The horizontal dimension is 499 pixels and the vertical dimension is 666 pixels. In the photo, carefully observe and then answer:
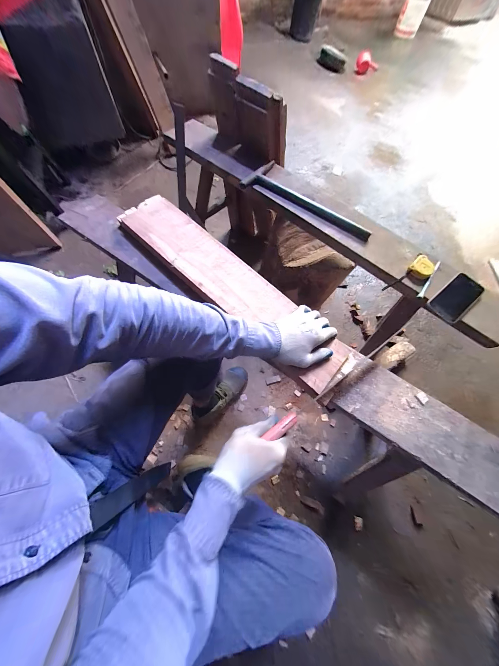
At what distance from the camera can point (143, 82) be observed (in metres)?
1.226

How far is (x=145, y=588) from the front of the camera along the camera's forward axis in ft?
0.762

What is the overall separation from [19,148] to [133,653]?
4.655 ft

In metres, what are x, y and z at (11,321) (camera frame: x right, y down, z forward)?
(-0.217, -0.011, 0.203)

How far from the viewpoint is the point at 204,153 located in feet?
2.568

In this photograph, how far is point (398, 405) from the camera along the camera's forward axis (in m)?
0.449

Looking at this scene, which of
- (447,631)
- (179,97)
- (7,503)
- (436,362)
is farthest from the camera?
(179,97)

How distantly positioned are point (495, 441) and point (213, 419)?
748 mm

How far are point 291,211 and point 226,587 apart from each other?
0.848 meters

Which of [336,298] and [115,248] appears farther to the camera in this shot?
[336,298]

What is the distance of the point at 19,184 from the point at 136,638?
56.89 inches

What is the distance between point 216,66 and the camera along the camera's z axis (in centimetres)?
67.9

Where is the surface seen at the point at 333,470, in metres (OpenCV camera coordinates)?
(0.307, 0.501, 0.816)

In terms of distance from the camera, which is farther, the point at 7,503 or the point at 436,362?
the point at 436,362

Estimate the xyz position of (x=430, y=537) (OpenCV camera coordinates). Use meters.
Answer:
(0.586, 0.660, 0.725)

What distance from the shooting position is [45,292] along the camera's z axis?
22.8 cm

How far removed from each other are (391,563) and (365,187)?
6.386ft

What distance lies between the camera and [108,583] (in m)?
0.307

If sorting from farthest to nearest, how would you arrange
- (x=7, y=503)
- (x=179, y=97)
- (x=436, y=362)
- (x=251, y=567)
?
(x=179, y=97), (x=436, y=362), (x=251, y=567), (x=7, y=503)

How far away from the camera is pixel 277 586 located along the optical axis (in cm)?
33.7

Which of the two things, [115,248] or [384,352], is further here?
[384,352]

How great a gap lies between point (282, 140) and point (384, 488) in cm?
132.8

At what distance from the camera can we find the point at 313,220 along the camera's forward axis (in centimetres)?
67.6
